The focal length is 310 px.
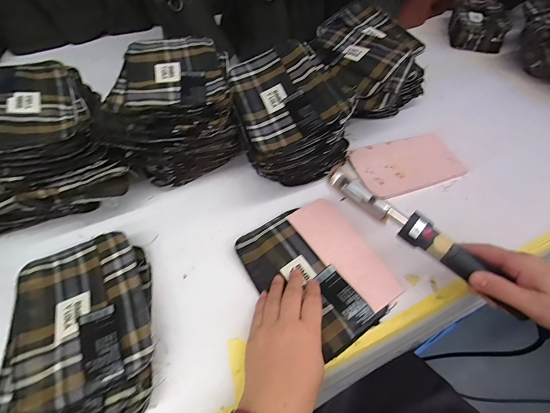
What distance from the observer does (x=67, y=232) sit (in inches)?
18.84

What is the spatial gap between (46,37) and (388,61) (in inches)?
32.06

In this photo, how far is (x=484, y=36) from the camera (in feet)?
2.441

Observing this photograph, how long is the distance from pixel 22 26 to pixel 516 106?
113.1 cm

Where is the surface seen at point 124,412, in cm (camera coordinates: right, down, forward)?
(-14.3, 19.8, 31.5)

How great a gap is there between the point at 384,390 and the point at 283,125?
49.8 centimetres

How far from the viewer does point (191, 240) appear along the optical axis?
461 millimetres

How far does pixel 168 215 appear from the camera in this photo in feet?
1.610

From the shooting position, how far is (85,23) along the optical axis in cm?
83.0

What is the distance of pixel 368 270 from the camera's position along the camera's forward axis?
0.391 metres

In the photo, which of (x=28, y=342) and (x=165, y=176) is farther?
(x=165, y=176)

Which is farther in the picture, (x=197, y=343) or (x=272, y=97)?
(x=272, y=97)

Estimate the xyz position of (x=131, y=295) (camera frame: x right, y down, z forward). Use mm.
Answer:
(-168, 106, 389)

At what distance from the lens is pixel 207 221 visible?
477 mm

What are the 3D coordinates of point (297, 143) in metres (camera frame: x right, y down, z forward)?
(0.031, -0.084, 0.416)

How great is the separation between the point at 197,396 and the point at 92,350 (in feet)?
0.392

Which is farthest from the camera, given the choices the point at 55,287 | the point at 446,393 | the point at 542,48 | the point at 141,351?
the point at 542,48

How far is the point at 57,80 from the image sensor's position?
50.8 centimetres

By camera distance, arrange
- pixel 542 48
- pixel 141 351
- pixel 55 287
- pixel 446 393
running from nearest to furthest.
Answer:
pixel 141 351 < pixel 55 287 < pixel 446 393 < pixel 542 48

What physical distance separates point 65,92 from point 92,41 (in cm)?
49.1

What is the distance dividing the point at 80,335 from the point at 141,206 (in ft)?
0.670

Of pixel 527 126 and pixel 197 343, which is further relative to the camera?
pixel 527 126

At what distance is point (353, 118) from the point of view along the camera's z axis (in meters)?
0.583
